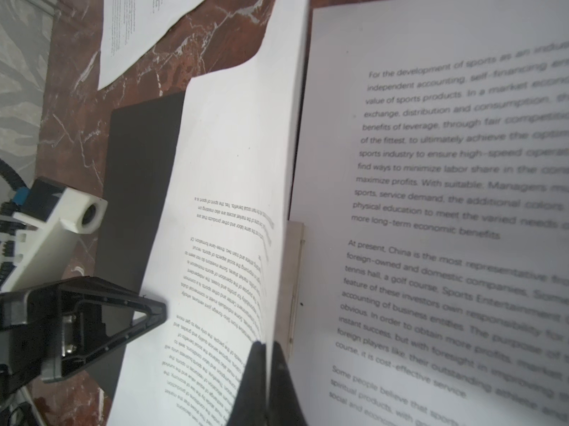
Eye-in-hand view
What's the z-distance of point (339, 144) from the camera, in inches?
The depth is 5.5 inches.
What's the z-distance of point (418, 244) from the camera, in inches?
The depth is 4.7 inches.
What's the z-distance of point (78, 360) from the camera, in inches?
The depth is 6.5 inches.
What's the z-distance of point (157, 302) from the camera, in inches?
The depth is 7.7 inches.
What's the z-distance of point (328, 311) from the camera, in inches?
The depth is 5.3 inches.
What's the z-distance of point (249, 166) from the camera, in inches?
The depth is 6.8 inches.
